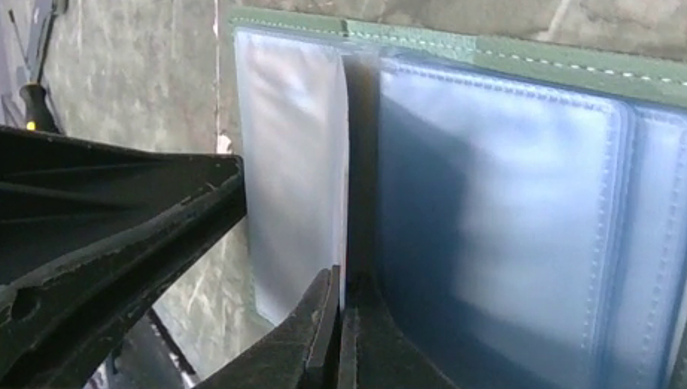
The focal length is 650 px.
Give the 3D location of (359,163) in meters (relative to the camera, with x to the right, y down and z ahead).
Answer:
(0.004, -0.007, 0.150)

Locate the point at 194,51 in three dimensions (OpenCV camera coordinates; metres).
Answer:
(-0.054, -0.052, 0.240)

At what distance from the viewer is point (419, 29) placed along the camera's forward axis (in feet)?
0.441

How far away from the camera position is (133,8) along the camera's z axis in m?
0.290

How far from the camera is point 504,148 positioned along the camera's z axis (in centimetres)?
11.6

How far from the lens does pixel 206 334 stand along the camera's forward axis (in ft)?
0.953

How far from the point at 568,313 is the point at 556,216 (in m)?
0.017

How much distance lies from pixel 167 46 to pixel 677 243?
21.8 centimetres

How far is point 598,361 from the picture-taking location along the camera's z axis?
10.9cm

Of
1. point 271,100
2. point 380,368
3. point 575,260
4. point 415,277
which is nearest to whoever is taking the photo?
point 380,368

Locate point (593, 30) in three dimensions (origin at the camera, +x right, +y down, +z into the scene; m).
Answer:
(0.040, -0.026, 0.101)

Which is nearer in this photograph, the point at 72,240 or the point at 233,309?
the point at 72,240

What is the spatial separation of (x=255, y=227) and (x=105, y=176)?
4.7cm

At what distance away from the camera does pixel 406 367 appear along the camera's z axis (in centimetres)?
8.8

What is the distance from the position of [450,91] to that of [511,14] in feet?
0.060

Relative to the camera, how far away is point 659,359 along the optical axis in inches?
3.91

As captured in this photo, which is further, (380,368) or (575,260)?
(575,260)

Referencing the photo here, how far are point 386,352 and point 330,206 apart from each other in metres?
0.076

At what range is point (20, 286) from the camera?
0.499 feet

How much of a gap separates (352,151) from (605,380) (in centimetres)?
7.3

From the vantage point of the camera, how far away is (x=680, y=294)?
0.095 meters

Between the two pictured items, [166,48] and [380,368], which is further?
[166,48]

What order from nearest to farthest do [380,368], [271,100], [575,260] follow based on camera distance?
[380,368] < [575,260] < [271,100]
